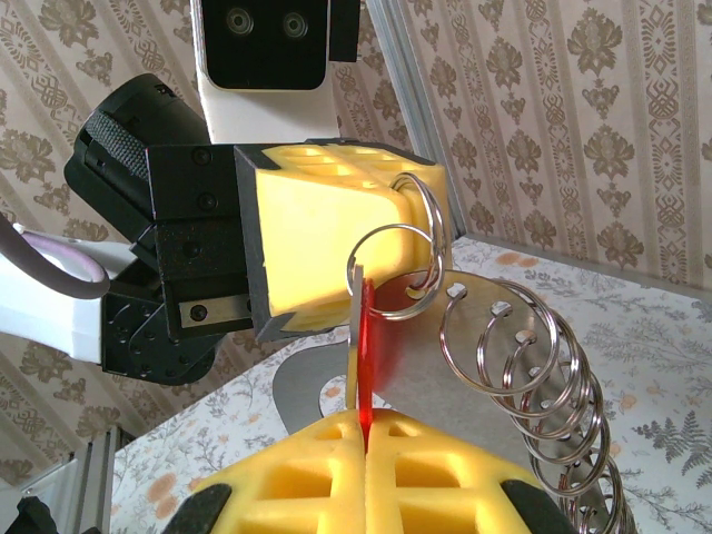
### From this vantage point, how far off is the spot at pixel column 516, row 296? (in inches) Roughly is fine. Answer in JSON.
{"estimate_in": 3}

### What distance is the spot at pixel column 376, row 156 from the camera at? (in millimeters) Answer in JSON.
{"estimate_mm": 126}

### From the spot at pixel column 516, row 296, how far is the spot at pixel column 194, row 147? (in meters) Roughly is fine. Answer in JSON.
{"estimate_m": 0.11}

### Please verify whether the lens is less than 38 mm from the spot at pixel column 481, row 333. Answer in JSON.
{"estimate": false}

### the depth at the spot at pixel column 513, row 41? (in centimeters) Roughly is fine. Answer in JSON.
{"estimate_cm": 59}

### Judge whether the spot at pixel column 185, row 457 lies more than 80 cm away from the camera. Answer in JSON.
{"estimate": false}

